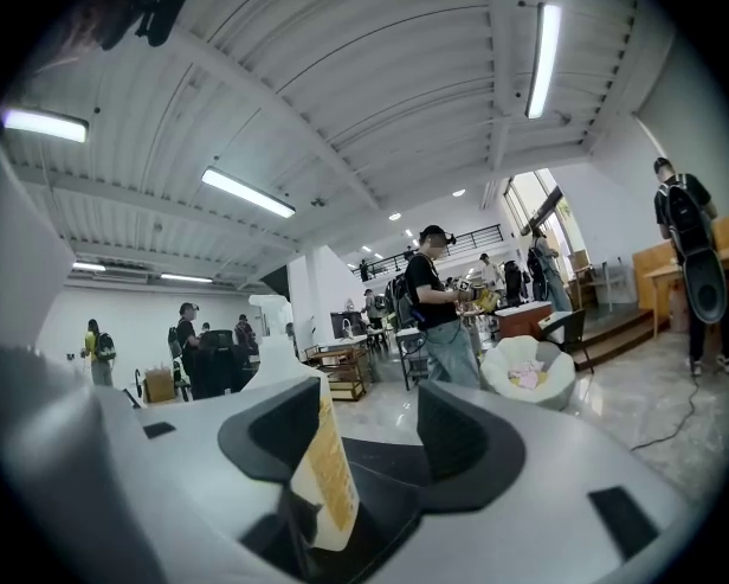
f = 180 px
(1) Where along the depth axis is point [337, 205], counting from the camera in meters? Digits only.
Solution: 2.87
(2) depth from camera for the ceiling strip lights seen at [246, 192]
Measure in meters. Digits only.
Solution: 1.70
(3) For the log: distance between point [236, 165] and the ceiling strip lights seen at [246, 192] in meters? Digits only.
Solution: 0.40
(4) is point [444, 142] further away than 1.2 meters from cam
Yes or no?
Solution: Yes
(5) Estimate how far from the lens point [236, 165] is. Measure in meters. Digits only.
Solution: 1.59
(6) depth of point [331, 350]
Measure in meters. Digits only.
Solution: 2.75
